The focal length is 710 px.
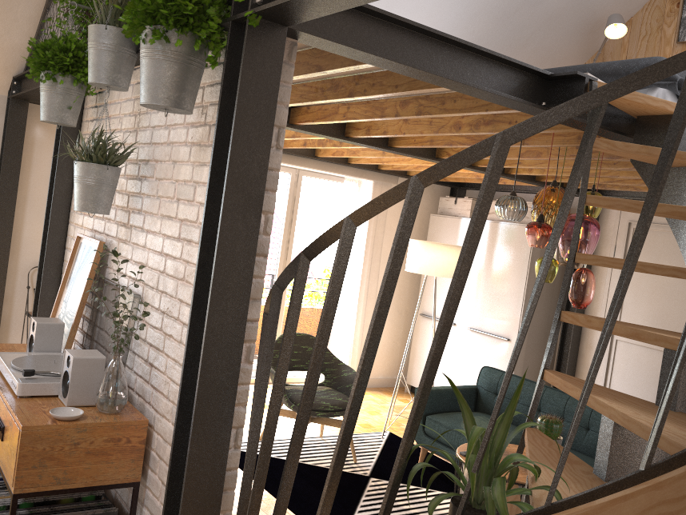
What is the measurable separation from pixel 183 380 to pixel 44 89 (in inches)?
80.7

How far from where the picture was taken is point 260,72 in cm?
213

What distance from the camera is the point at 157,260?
280 centimetres

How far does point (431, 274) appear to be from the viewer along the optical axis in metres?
5.89

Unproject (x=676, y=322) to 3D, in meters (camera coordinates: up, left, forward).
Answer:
(-0.55, -2.83, 5.92)

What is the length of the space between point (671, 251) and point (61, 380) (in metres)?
5.11

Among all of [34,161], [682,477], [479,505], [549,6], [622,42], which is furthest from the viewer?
[622,42]

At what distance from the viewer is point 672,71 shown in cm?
167

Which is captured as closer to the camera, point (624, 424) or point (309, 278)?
point (624, 424)

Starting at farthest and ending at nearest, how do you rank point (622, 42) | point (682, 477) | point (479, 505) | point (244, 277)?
point (622, 42), point (244, 277), point (479, 505), point (682, 477)

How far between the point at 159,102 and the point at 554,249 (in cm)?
133

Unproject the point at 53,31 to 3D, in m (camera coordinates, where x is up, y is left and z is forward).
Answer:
(1.15, 1.47, 3.65)

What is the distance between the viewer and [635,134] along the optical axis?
3105 mm

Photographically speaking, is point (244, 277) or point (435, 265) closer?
point (244, 277)

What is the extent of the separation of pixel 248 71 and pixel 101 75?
41.5 inches

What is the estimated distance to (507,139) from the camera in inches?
69.7

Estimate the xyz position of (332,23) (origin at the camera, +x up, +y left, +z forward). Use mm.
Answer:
(767, 35, 2315)

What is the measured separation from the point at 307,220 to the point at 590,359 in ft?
10.3

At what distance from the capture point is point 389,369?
8.02 m

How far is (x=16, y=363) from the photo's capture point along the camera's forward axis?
2.91m

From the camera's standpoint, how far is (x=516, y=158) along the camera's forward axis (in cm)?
482

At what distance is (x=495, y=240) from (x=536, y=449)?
4.71 metres
